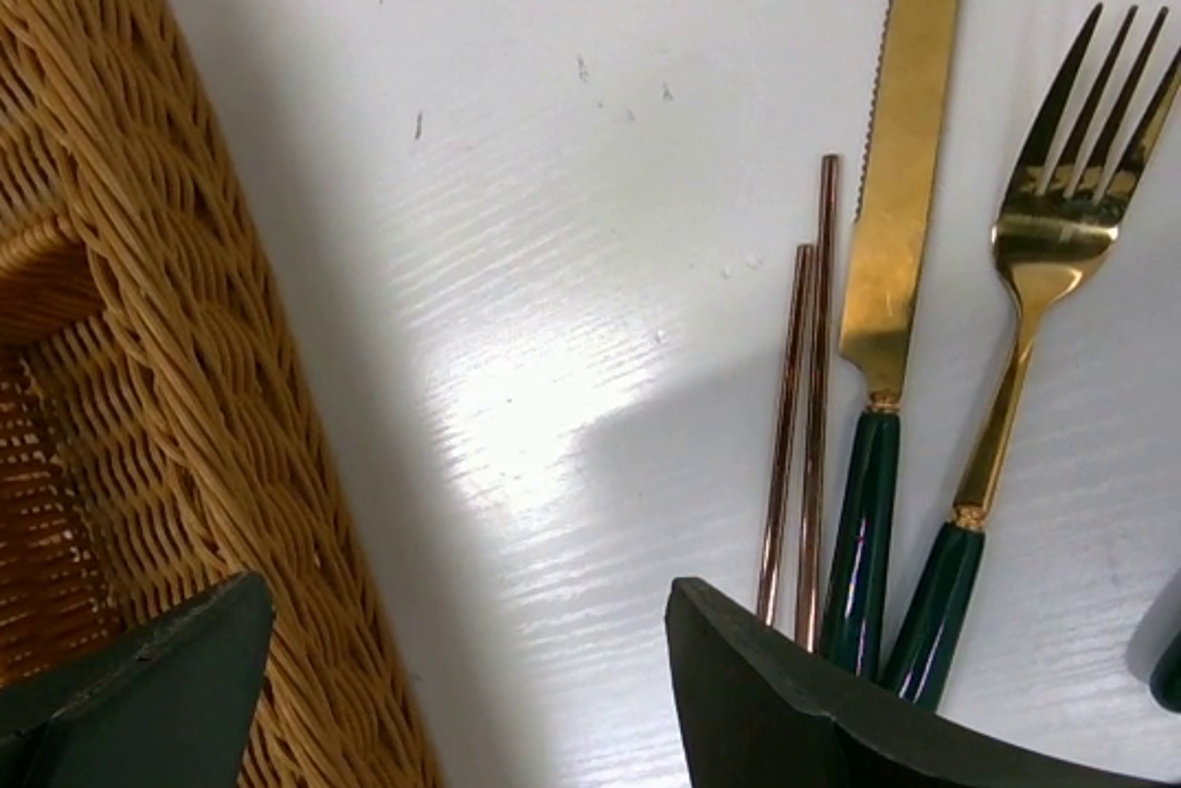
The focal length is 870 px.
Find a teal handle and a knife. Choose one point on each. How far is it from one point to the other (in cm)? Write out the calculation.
Teal handle: pixel (852, 633), depth ≈ 21.3 cm
Knife: pixel (920, 31), depth ≈ 18.9 cm
Offset across the image ≈ 13.7 cm
Depth offset = 21.3 - 18.9 = 2.4 cm
Total distance = sqrt(offset across the image^2 + depth offset^2) = sqrt(13.7^2 + 2.4^2) = 13.9 cm
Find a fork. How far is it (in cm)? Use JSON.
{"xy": [1061, 216], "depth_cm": 18.6}
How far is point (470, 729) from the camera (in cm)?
26.3
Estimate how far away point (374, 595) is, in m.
0.260
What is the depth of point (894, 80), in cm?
19.2
